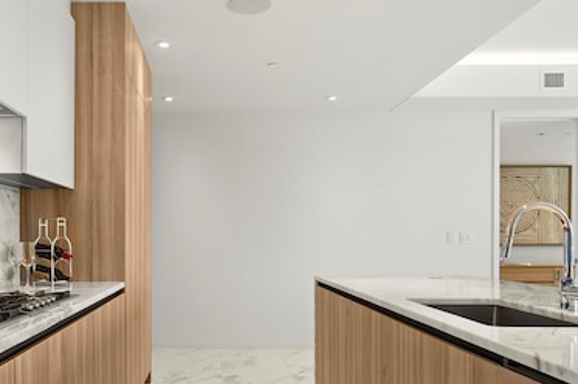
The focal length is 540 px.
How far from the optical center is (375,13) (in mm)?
3233

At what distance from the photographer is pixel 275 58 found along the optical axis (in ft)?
13.0

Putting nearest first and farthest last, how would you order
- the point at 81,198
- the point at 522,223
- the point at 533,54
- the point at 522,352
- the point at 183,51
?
the point at 522,352 < the point at 81,198 < the point at 183,51 < the point at 533,54 < the point at 522,223

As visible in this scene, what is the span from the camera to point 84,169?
9.11 ft

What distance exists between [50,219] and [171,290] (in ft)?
9.39

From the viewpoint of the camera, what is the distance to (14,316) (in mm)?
1408

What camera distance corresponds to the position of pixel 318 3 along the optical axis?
3.06 m

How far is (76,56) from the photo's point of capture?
2.85m

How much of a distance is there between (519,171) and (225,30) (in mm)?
6023

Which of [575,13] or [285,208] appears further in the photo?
[285,208]

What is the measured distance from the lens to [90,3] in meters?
2.87

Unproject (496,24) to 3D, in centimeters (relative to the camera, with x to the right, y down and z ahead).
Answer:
(119, -98, 347)

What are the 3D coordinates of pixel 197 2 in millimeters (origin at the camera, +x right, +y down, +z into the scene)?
(-497, -1010, 2934)

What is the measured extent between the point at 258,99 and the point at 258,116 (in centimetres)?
54

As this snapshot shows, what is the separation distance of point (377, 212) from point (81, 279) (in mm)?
3731

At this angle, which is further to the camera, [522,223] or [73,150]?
[522,223]

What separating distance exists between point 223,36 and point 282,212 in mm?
2573

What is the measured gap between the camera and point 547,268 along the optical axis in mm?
7862

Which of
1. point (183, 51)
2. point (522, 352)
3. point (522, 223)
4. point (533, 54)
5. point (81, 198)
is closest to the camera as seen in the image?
point (522, 352)

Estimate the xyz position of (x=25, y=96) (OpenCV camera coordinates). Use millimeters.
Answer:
(-1045, -381, 2064)

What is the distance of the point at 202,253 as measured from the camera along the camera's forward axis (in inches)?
219

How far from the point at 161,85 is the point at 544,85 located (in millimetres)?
3434

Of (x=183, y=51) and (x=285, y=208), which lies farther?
(x=285, y=208)
